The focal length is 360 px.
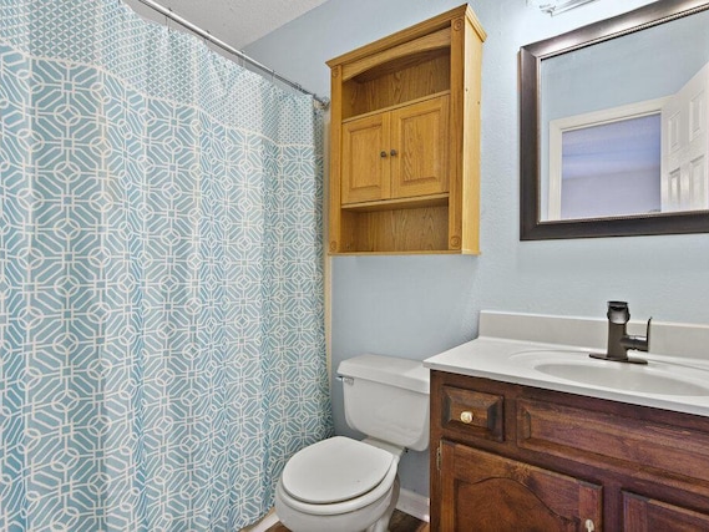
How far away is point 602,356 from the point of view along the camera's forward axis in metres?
1.11

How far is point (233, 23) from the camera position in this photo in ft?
7.23

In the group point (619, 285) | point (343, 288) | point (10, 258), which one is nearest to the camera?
point (10, 258)

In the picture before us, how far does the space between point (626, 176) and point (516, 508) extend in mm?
1081

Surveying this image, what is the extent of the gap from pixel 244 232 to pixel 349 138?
64cm

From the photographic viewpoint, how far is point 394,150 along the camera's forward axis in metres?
1.53

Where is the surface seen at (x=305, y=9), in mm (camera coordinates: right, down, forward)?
(-270, -1452, 2078)

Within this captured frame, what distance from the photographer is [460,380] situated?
1.04m

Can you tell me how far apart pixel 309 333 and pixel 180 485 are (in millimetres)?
800

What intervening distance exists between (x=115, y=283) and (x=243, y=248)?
527 millimetres

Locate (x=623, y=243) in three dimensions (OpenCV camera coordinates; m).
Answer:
(0.91, -0.08, 1.19)

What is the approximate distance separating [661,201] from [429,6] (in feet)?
4.16

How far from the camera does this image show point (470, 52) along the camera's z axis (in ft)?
4.53

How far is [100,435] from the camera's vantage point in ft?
3.77

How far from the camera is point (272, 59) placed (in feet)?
7.51

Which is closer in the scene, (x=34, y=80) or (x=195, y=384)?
(x=34, y=80)

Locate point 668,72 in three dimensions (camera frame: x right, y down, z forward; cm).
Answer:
(100, -62, 112)

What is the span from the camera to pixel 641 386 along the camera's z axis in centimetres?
101

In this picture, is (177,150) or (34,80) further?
(177,150)

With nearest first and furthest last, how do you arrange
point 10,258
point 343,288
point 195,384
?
point 10,258 → point 195,384 → point 343,288

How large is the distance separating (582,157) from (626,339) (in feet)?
2.10

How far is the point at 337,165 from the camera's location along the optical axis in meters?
1.72

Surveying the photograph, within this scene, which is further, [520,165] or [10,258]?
[520,165]
